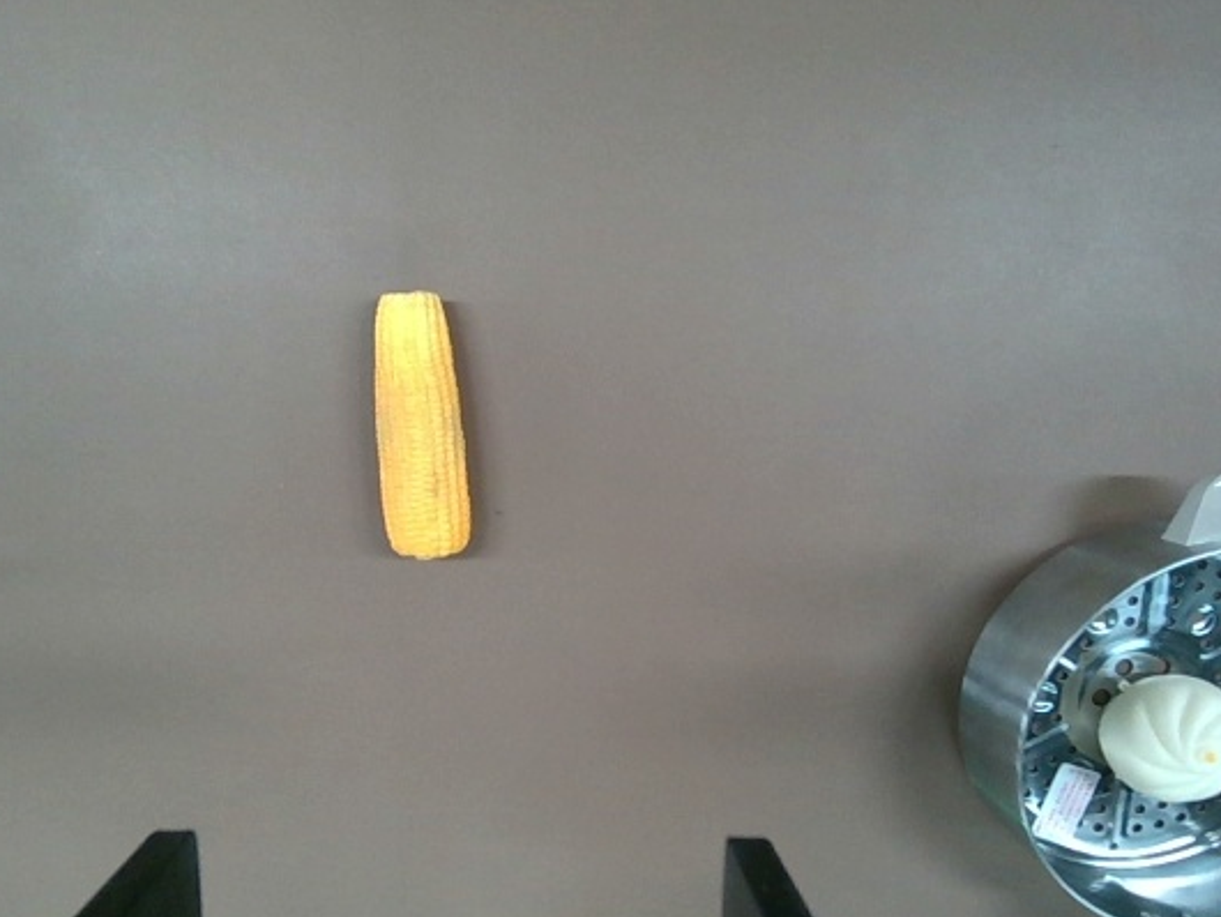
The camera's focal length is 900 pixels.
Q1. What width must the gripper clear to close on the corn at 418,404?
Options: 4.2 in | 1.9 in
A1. 1.9 in

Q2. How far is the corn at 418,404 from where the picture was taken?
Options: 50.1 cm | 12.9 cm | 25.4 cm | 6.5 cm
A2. 50.1 cm

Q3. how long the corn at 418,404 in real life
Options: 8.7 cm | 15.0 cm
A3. 15.0 cm

